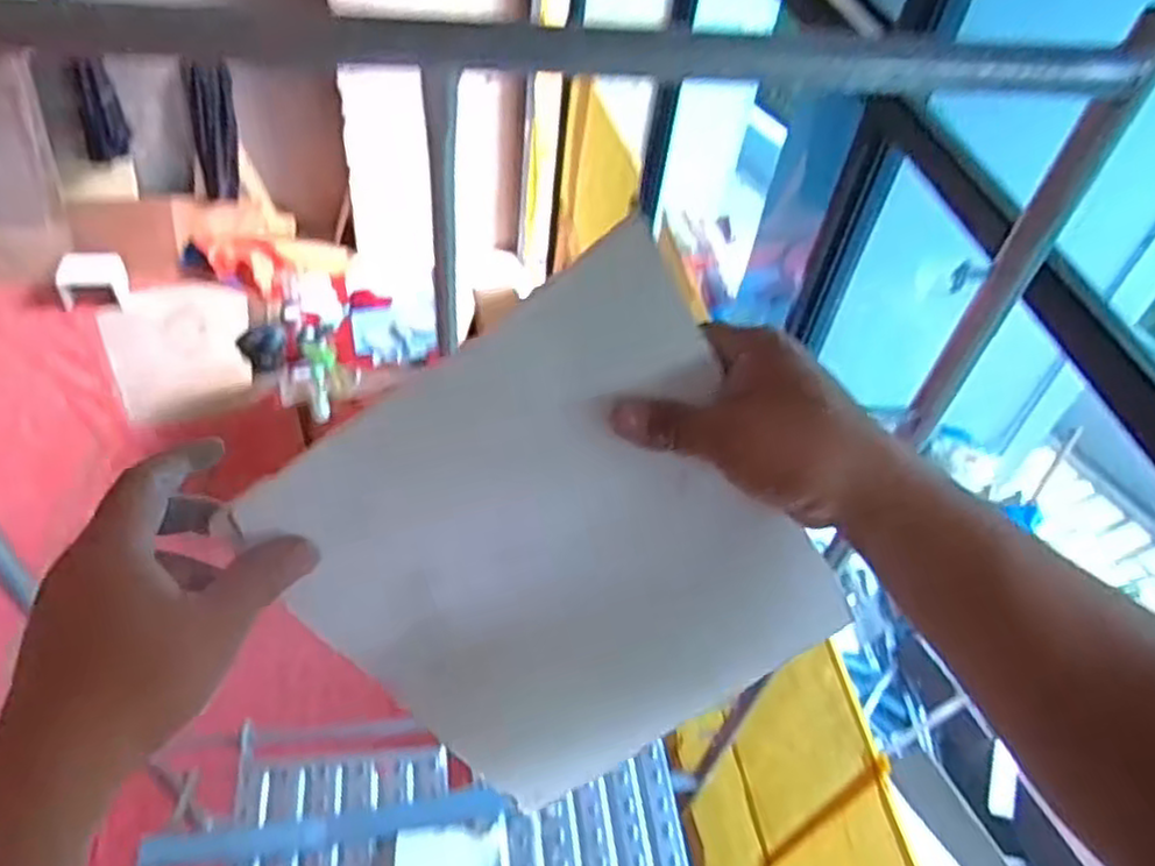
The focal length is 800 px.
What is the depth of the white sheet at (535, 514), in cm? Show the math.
Endpoints: (288, 608), (700, 325)
True span ≈ 25.5 cm
Apparent span = √((700 - 288)² + (608 - 325)²) = 500 px
Distance from the camera = focal length · true span / apparent span = 800 · 25.5 / 500 = 40.8 cm
